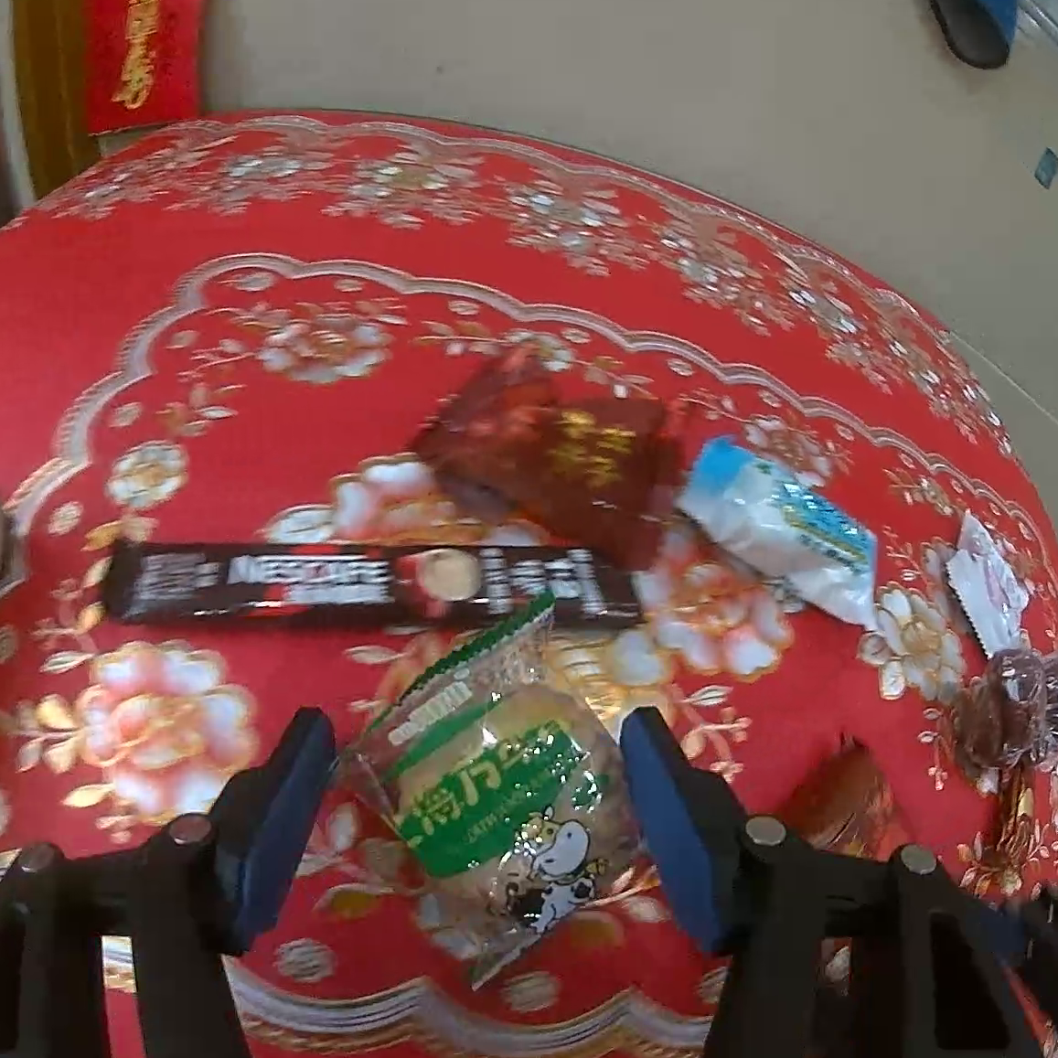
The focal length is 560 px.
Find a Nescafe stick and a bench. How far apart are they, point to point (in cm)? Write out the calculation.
Nescafe stick: at (373, 582), depth ≈ 13.7 cm
Bench: at (25, 381), depth ≈ 16.4 cm
Gap across the image ≈ 17.7 cm
Depth gap = 16.4 - 13.7 = 2.7 cm
Distance = sqrt(gap across the image^2 + depth gap^2) = sqrt(17.7^2 + 2.7^2) = 17.9 cm
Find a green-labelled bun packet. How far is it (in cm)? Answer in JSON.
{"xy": [509, 793], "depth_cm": 9.7}
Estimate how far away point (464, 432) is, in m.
0.16
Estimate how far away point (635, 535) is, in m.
0.16
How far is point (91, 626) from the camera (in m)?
0.13
